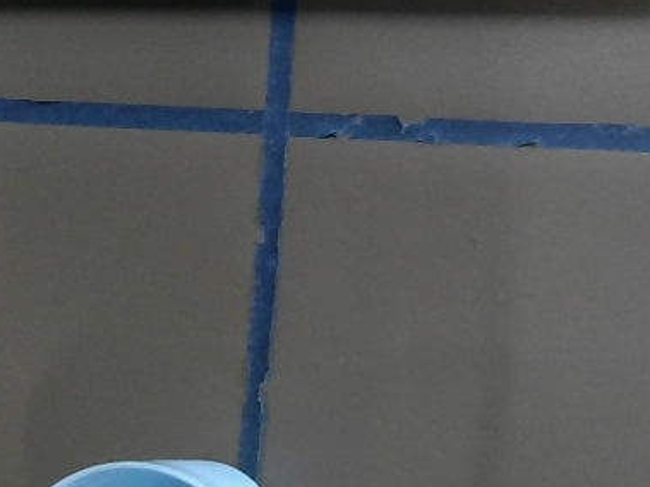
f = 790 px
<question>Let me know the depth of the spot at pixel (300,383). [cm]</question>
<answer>29.9 cm</answer>
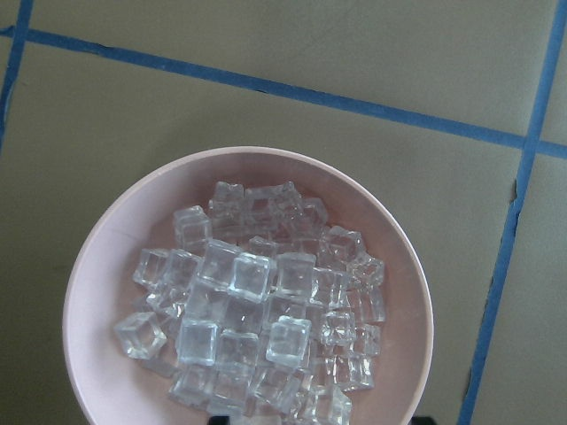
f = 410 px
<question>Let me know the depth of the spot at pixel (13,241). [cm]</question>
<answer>32.0 cm</answer>
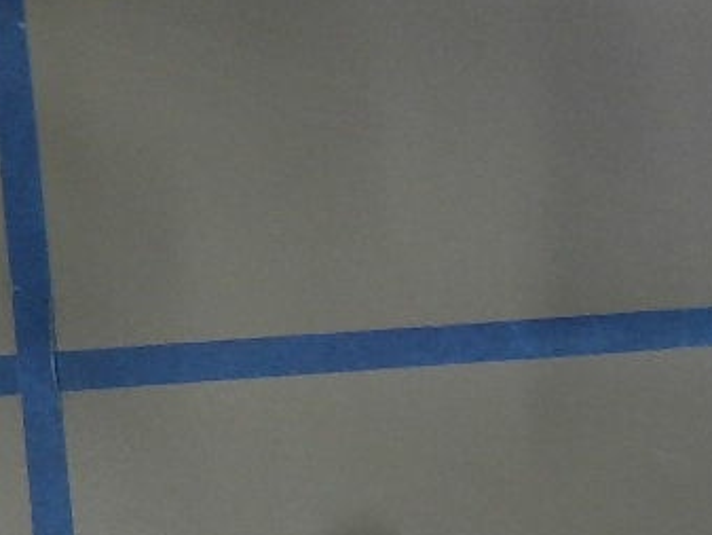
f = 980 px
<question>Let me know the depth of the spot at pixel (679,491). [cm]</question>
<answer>23.0 cm</answer>
